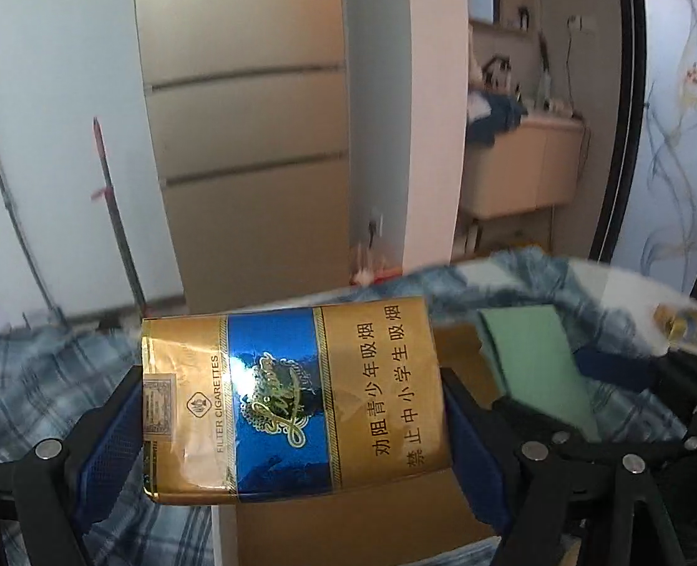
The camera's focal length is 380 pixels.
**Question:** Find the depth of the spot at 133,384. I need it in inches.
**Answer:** Its depth is about 3.5 inches.

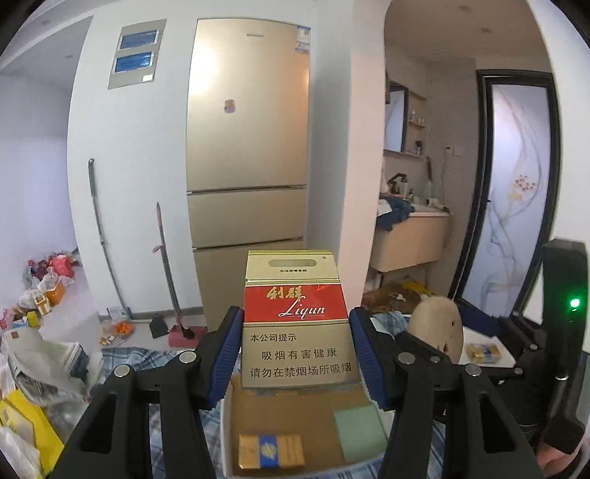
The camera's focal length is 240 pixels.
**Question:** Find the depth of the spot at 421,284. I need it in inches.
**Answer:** Its depth is about 84.8 inches.

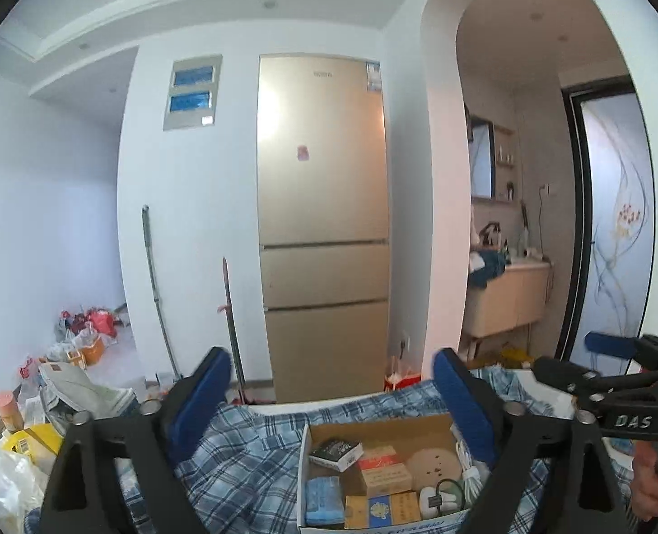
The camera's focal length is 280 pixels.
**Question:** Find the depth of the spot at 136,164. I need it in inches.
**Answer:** Its depth is about 50.7 inches.

